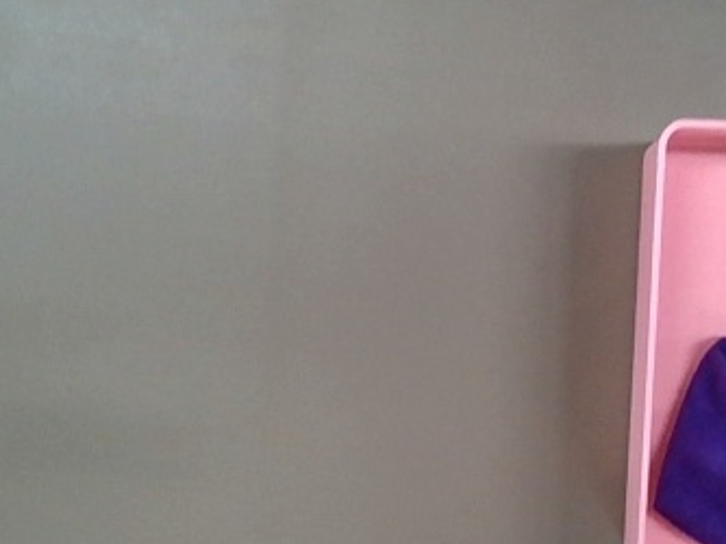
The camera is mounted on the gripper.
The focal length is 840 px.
(1) Distance of the point at x=224, y=288 from the lens in mm?
Solution: about 613 millimetres
(2) The point at x=442, y=373 or the point at x=642, y=331: which one is farther away from the camera?
Solution: the point at x=442, y=373
(3) what depth is the point at x=214, y=194 at
In mm, please.
Solution: about 605 millimetres
(4) How far is the point at x=370, y=486 from me, looking through this camera in mm?
Solution: about 616 millimetres
(5) What's the camera's distance to the point at x=437, y=440 in mm?
Solution: about 605 millimetres
(6) Measure the point at x=437, y=440 to the point at x=642, y=331, straight line. In mm, please.
Solution: about 172 millimetres
(7) What's the camera's distance to the point at x=118, y=286 in mm?
Solution: about 624 millimetres
